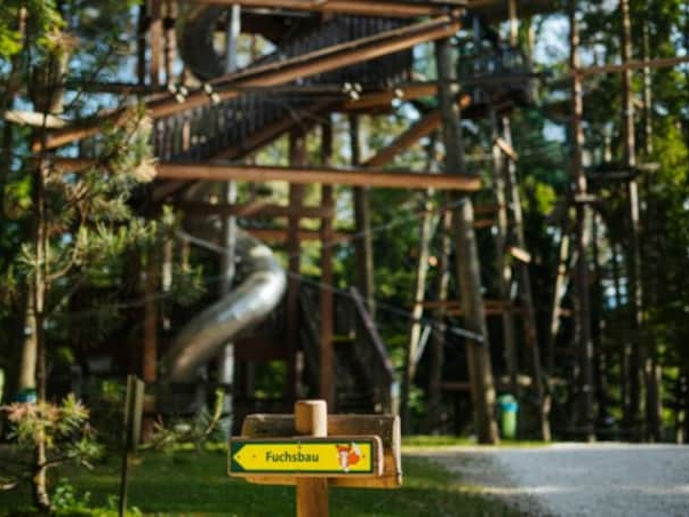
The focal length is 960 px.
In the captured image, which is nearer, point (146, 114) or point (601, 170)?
point (146, 114)

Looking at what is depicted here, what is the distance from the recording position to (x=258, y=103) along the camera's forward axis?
1628cm

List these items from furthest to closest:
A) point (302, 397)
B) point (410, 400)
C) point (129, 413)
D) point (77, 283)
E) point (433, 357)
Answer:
1. point (410, 400)
2. point (433, 357)
3. point (302, 397)
4. point (77, 283)
5. point (129, 413)

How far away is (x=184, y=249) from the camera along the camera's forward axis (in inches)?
664

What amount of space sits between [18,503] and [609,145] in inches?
955

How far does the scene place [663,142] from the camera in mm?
21706

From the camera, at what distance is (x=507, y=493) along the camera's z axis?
9.97 m

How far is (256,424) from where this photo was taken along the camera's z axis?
5.00 m

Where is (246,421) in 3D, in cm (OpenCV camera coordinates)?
(-51, 85, 502)

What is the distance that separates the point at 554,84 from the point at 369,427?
23.2 meters

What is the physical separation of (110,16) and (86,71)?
444 centimetres

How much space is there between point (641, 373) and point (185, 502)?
16.1m

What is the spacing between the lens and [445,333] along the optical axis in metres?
29.9

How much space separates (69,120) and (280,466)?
215 inches

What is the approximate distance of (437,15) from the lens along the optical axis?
16.0m

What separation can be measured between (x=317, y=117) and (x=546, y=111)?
13.1 meters

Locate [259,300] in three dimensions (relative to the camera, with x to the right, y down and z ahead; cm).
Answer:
(-138, 68, 1566)

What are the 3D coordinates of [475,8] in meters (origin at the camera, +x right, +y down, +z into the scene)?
(2.87, -5.45, 21.17)

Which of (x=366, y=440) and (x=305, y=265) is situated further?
(x=305, y=265)

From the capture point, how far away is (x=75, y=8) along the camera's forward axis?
42.9 ft

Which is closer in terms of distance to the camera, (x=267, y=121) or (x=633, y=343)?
(x=267, y=121)

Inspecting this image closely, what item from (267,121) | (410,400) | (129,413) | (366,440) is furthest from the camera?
(410,400)

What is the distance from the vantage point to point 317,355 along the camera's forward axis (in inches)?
689
